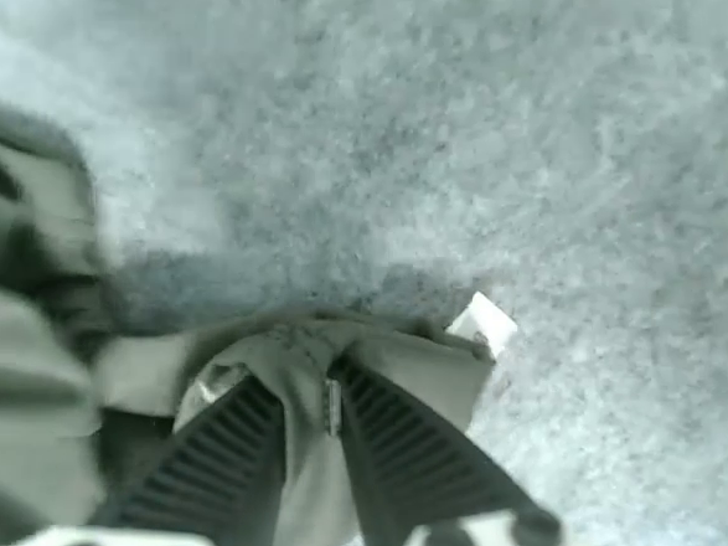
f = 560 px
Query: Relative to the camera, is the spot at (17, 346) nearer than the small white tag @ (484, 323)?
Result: Yep.
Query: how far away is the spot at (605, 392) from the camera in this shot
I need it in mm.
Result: Maybe 172mm.
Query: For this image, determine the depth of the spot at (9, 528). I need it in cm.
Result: I'd estimate 12.5cm.
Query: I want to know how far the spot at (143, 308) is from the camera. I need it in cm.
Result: Close to 14.9cm.
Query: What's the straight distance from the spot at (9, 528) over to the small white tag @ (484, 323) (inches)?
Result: That's roughly 5.0in.
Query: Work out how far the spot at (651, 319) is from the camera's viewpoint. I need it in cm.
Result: Roughly 16.2cm.
